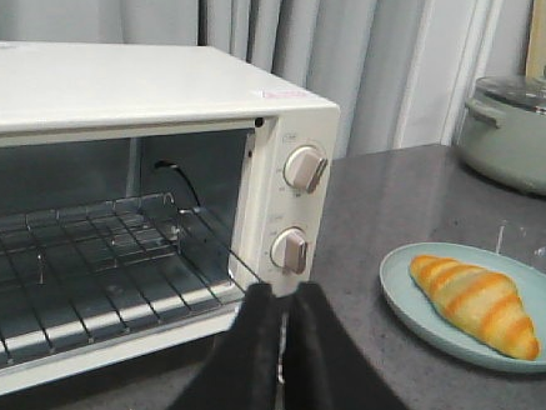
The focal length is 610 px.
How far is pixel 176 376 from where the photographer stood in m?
0.47

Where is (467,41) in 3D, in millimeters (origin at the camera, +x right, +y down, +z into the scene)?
(336, -281, 1039)

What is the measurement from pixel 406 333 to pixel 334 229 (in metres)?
0.20

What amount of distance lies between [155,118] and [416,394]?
0.30m

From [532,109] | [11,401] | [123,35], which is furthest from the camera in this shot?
[532,109]

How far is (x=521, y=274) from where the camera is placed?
2.204 feet

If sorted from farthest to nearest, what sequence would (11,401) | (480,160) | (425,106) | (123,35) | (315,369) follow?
(425,106), (480,160), (123,35), (11,401), (315,369)

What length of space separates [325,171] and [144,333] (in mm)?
184

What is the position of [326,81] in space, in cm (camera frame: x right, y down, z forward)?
(8.1, -18.4, 91.0)

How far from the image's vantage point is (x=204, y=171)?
54.1cm

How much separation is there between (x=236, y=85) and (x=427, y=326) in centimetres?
28.5

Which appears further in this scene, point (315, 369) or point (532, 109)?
point (532, 109)

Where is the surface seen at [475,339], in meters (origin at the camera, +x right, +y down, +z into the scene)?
(0.185, 0.122, 0.573)

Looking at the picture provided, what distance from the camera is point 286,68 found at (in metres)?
0.84

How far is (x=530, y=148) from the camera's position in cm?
88.9

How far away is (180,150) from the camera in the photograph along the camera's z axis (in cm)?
56.7

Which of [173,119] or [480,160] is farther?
[480,160]

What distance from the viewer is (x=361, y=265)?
0.67m

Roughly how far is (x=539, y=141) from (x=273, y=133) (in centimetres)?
57.3

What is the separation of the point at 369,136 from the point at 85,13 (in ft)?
1.73

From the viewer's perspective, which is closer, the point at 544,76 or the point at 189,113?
the point at 189,113

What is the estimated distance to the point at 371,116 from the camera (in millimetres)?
992

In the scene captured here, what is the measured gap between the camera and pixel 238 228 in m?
0.50
